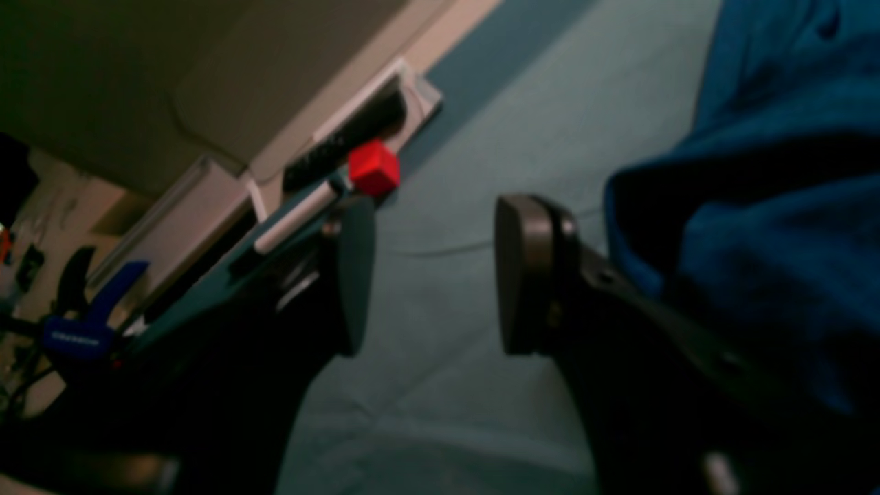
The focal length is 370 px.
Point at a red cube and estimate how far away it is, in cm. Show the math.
Position in the image: (374, 166)
Edge pixels: (362, 145), (385, 192)
Size in the image = sqrt((385 - 362)**2 + (192 - 145)**2) = 52 px
True size ~ 4.1 cm
Distance = focal length * true size / size in the image = 370 * 4.1 / 52 = 29.2 cm
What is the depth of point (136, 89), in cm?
33.9
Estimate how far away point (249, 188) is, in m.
0.42
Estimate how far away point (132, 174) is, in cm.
38.1
